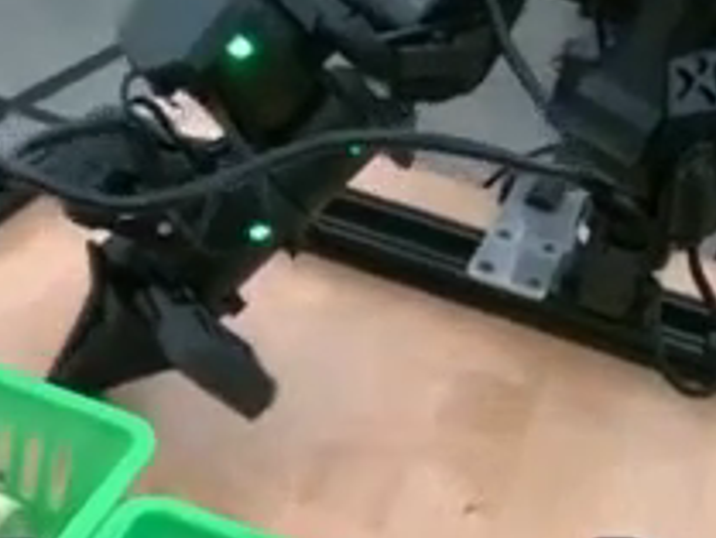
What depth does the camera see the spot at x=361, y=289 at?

Depth: 0.697 m.

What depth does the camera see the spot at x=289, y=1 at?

Depth: 0.465 m.

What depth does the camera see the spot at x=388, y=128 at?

Depth: 0.506 m.

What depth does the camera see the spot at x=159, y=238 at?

Depth: 0.503 m.

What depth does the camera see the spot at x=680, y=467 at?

Depth: 0.606 m.

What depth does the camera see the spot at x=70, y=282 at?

Depth: 0.638 m.

